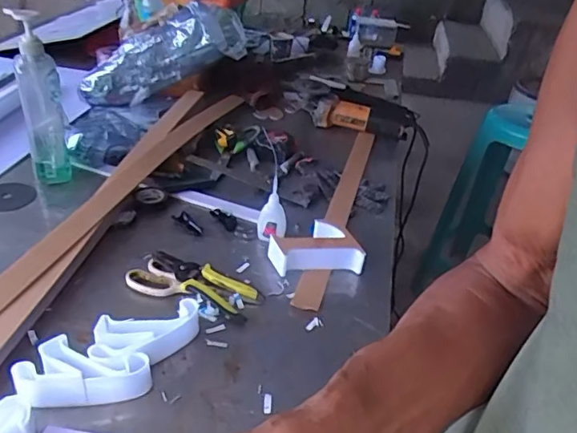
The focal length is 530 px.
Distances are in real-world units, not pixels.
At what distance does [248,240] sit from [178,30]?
1.950 ft

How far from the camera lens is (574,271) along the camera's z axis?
0.252 m

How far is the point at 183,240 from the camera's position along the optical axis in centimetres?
84.2

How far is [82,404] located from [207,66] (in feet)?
3.033

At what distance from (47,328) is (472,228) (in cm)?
181.0

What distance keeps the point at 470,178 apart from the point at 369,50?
1.767ft

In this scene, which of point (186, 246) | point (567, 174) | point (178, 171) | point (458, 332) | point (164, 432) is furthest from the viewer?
point (178, 171)

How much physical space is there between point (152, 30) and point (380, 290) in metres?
0.878

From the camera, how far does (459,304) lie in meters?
0.366

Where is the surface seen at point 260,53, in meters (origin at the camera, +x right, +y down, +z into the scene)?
(-0.090, -0.529, 1.723)

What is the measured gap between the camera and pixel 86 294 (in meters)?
0.719

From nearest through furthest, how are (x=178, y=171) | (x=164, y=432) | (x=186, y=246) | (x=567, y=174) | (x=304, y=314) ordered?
(x=567, y=174)
(x=164, y=432)
(x=304, y=314)
(x=186, y=246)
(x=178, y=171)

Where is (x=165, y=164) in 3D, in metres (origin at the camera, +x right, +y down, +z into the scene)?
(-0.226, -0.095, 0.978)

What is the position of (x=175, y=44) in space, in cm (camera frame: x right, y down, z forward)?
(-25.6, -38.8, 119.9)

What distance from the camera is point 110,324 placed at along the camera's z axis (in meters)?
0.625

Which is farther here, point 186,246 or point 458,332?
point 186,246

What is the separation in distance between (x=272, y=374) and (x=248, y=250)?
9.77 inches

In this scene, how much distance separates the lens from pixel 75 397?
57.0 centimetres

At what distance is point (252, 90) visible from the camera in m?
1.383

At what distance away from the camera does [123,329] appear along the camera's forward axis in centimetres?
62.2

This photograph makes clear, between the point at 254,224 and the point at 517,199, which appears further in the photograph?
the point at 254,224

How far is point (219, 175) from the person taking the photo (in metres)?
1.022

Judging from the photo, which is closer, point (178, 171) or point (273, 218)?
point (273, 218)
